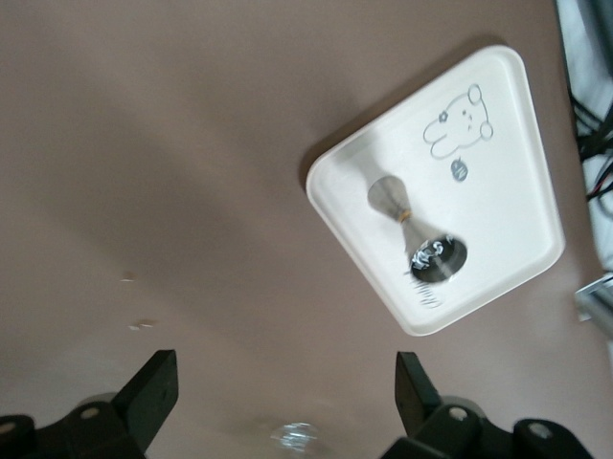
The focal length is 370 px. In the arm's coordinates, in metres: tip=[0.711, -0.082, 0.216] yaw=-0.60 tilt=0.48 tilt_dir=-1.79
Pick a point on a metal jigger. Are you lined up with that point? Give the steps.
Metal jigger: at (437, 255)
Spot straight below the gripper: (252, 185)
Gap right in the picture ≈ 0.129 m
Gap up in the picture ≈ -0.022 m
Picture right, in the arm's axes = (cos(yaw), sin(yaw)) = (cos(-0.60), sin(-0.60)) = (0.825, -0.565)
Picture up, in the arm's axes = (-sin(yaw), cos(yaw)) = (0.565, 0.825)
Move = gap right × picture right + gap up × picture up = 0.129 × (0.825, -0.565) + (-0.022) × (0.565, 0.825) = (0.094, -0.091) m
New position = tip + move = (0.711, -0.082) + (0.094, -0.091) = (0.805, -0.173) m
Distance to move = √(0.094² + (-0.091)²) = 0.131 m
Lined up (within 0.02 m)? 0.131 ≥ 0.02, so no
